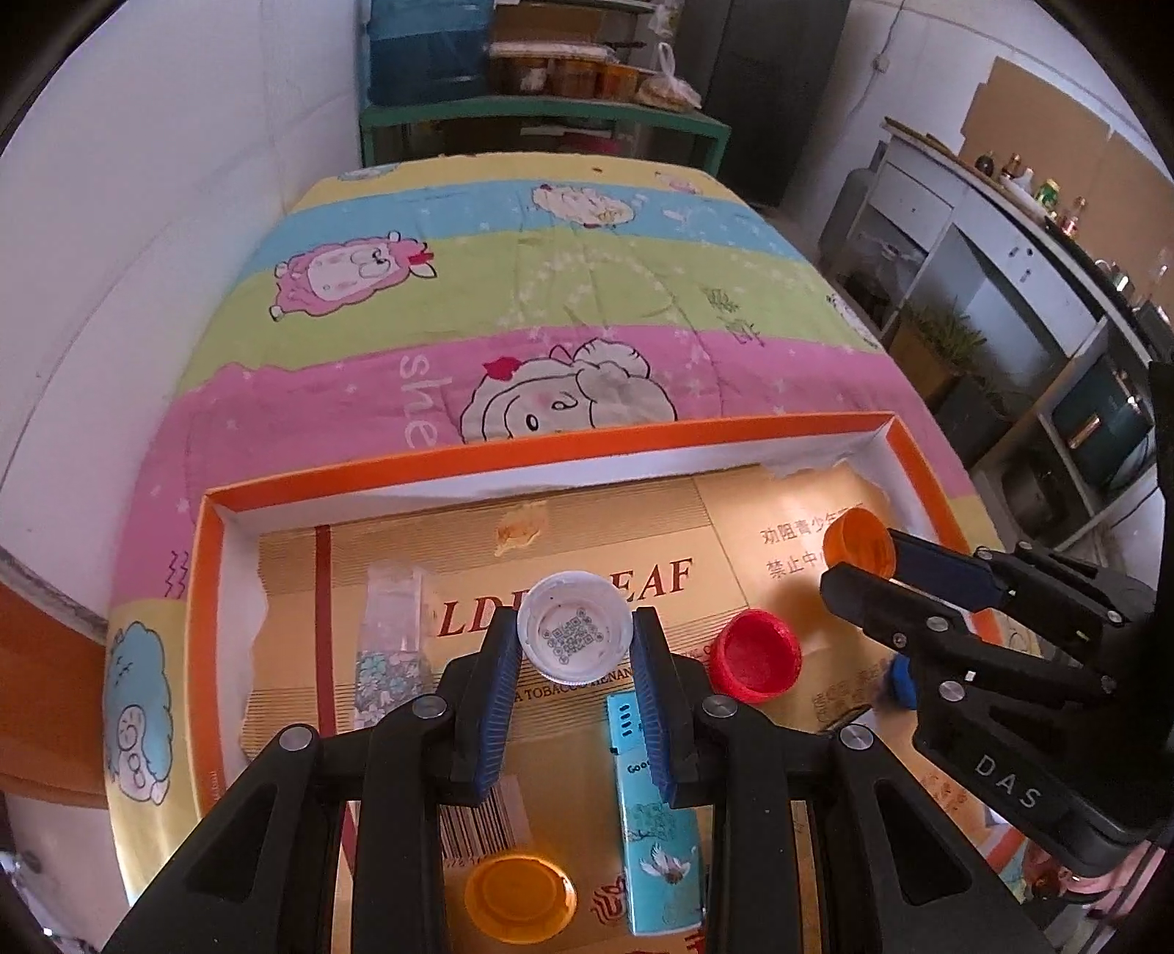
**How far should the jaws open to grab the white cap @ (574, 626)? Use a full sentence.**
The real width of the white cap @ (574, 626) is roughly 0.030 meters.

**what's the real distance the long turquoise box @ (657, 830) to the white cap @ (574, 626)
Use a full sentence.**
The long turquoise box @ (657, 830) and the white cap @ (574, 626) sit about 0.066 meters from each other.

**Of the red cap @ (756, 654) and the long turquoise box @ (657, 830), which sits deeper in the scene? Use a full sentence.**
Of the red cap @ (756, 654) and the long turquoise box @ (657, 830), the one with the larger depth is the red cap.

